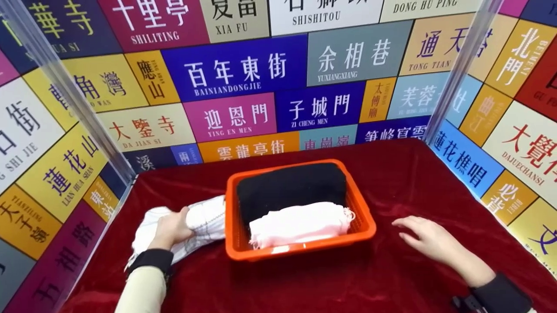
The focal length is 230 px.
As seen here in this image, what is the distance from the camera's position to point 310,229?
0.506 metres

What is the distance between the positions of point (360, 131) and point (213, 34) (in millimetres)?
620

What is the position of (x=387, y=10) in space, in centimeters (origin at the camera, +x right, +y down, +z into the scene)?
(31.2, -40.9, 62.7)

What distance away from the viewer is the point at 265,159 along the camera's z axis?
901 mm

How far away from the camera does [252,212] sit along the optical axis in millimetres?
568

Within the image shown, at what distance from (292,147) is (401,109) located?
426 mm

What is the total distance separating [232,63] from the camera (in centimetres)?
68.4

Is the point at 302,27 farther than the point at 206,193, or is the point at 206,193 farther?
the point at 206,193

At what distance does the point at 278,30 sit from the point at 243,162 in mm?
474

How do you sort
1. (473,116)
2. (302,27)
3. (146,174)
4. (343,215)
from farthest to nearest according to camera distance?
(146,174)
(473,116)
(302,27)
(343,215)

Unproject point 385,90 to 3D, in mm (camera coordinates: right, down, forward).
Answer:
(389, -242, 797)

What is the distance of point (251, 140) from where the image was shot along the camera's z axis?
2.909ft

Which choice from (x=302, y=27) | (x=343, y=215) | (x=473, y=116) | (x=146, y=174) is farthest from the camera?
(x=146, y=174)

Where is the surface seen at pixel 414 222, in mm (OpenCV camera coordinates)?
(290, 127, 470)

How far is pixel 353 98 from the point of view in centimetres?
80.7

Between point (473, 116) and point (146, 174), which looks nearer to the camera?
point (473, 116)

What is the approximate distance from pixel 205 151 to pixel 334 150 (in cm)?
50.9

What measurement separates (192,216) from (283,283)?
0.922 feet

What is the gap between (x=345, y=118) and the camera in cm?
85.3

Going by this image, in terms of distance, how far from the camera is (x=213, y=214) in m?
0.607

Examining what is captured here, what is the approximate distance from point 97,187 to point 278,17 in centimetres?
78.0

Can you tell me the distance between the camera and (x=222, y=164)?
901 mm

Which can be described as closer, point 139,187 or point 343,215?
point 343,215
